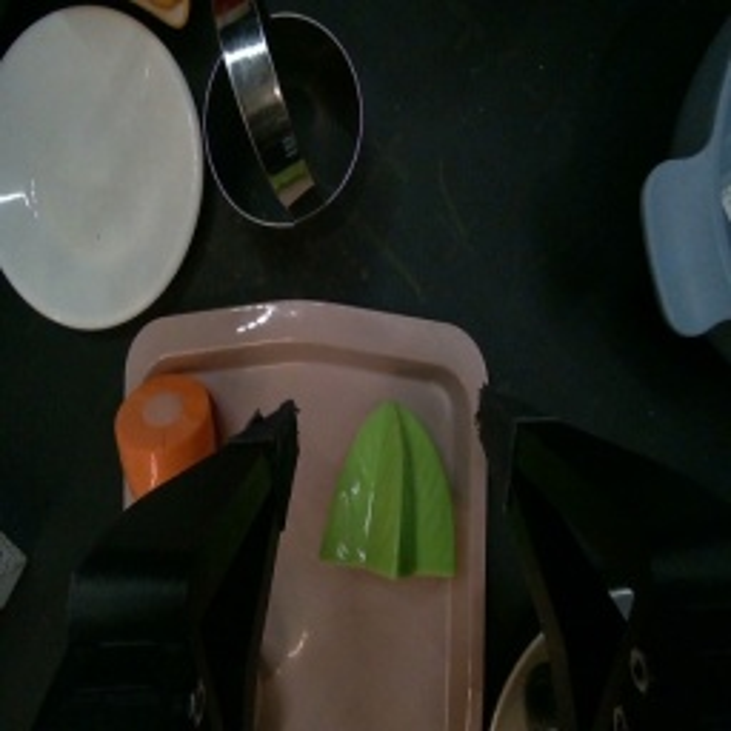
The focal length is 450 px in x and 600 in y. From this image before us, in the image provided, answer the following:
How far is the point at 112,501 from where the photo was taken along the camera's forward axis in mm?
226

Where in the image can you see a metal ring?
[281,118]

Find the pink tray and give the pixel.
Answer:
[309, 352]
